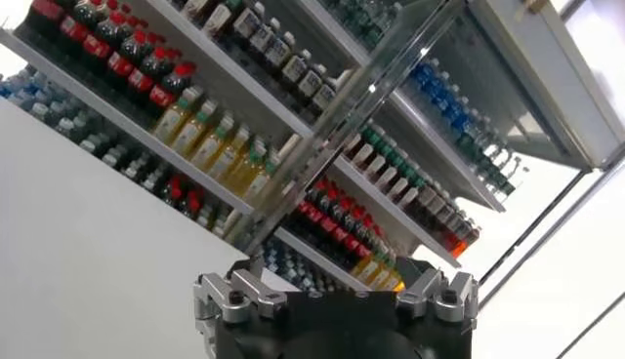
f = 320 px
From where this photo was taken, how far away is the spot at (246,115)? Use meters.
1.431
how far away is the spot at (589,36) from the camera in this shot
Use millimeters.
1596
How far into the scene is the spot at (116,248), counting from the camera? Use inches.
16.3
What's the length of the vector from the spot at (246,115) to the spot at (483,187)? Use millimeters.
1123
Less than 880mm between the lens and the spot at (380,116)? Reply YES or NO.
NO
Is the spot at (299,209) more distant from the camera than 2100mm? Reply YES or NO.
NO
